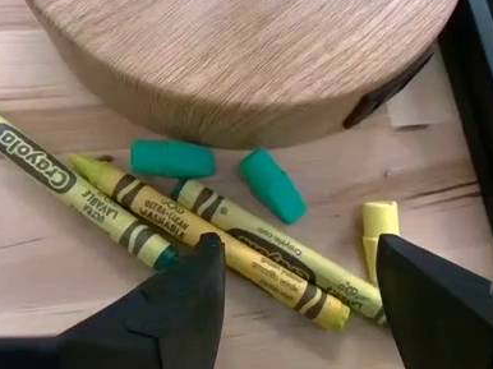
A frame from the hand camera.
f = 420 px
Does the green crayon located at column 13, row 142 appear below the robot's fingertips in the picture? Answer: No.
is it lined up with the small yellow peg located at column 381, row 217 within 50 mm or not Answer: yes
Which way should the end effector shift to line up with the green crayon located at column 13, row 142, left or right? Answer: My answer: left.
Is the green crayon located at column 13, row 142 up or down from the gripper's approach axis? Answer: Shift up.
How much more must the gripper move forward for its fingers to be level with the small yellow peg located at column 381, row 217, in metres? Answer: Looks like 0.018 m.
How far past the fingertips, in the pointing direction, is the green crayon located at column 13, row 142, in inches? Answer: The green crayon located at column 13, row 142: 0.8 in.
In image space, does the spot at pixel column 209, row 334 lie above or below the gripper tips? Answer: The spot at pixel column 209, row 334 appears below the gripper tips in the image.
